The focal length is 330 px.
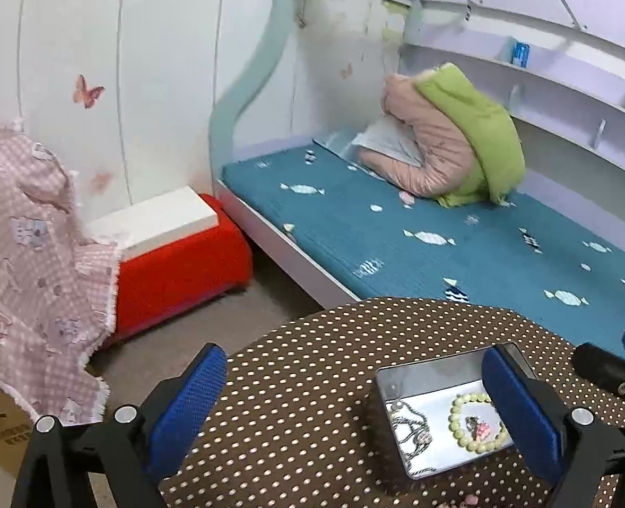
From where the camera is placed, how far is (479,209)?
121.1cm

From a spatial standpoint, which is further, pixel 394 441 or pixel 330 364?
pixel 330 364

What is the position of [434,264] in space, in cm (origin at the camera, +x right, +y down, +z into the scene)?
(36.1, 3.0, 91.9)

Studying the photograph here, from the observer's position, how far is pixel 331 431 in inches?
10.21

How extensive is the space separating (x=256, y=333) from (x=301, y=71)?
1.169 metres

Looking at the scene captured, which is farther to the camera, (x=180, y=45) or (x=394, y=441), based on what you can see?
(x=180, y=45)

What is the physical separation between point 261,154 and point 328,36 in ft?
2.184

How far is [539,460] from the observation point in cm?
5.5

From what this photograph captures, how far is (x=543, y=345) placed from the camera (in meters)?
0.328

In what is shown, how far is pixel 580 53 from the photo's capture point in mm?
896

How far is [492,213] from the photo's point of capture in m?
1.199

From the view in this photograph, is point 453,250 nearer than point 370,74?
Yes

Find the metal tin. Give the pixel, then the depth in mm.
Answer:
(443,409), 271 mm

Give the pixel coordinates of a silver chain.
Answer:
(410, 432)

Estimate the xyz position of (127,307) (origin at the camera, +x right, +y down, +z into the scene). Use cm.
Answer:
(-65.4, 18.1, 100.0)

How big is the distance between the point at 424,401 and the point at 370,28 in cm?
176.2

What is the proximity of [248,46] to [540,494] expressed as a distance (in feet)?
5.014

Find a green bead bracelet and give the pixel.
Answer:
[476,424]

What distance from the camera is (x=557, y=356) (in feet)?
1.019

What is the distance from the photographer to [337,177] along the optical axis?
134.9 centimetres
